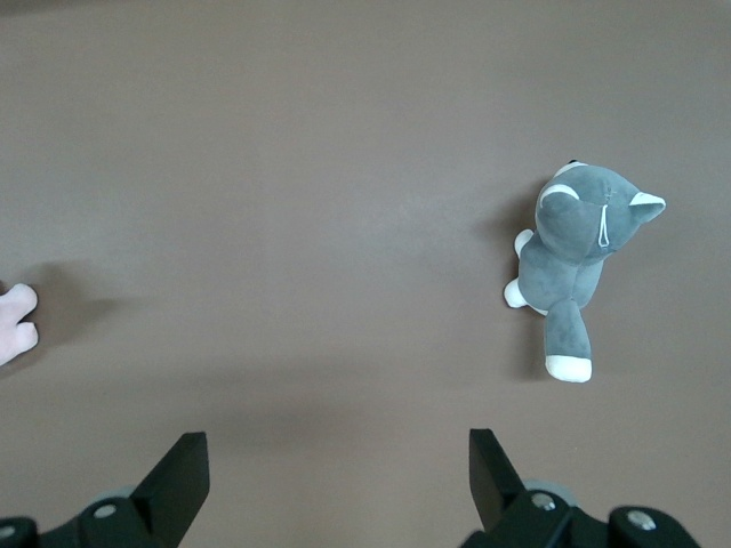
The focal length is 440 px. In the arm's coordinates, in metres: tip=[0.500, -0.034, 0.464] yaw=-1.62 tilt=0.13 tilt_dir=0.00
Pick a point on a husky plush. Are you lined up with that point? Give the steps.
Husky plush: pixel (589, 210)
Going straight down, the gripper lands at: (360, 323)
Error right in the picture ≈ 0.259 m
Error up in the picture ≈ 0.134 m
Picture right, in the arm's axes = (cos(yaw), sin(yaw)) = (cos(-1.62), sin(-1.62)) = (-0.049, -0.999)
Picture up, in the arm's axes = (-sin(yaw), cos(yaw)) = (0.999, -0.049)
Move = error right × picture right + error up × picture up = 0.259 × (-0.049, -0.999) + 0.134 × (0.999, -0.049) = (0.121, -0.265) m
Target = tip + move = (0.500, -0.034) + (0.121, -0.265) = (0.621, -0.299) m
Distance to move = √(0.121² + (-0.265)²) = 0.291 m
Lined up (within 0.02 m)? 0.291 ≥ 0.02, so no
